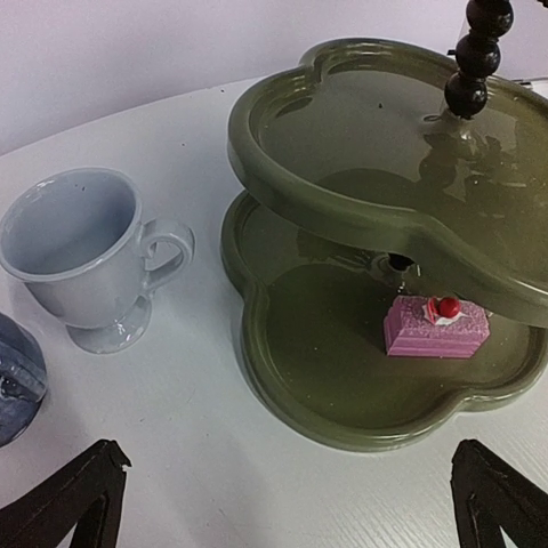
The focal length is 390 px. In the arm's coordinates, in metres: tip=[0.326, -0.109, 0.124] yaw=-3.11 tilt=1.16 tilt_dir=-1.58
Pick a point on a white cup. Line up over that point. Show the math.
White cup: pixel (85, 246)
Where the gripper would land: (268, 509)
Offset right in the image ≈ -0.130 m
Offset up in the image ≈ 0.141 m
Image right, in the arm's axes = (cos(yaw), sin(yaw)) = (cos(-3.11), sin(-3.11)) = (-1.000, -0.032)
Image up, in the arm's axes = (-sin(yaw), cos(yaw)) = (0.032, -1.000)
Move = offset right * image right + offset up * image up = -0.130 * (-1.000, -0.032) + 0.141 * (0.032, -1.000) = (0.135, -0.137) m
Target = tip + move = (0.326, -0.109) + (0.135, -0.137) = (0.461, -0.246) m
Distance to move = sqrt(0.135^2 + (-0.137)^2) = 0.192 m
Already lined up (within 0.02 m)? 0.192 >= 0.02, so no
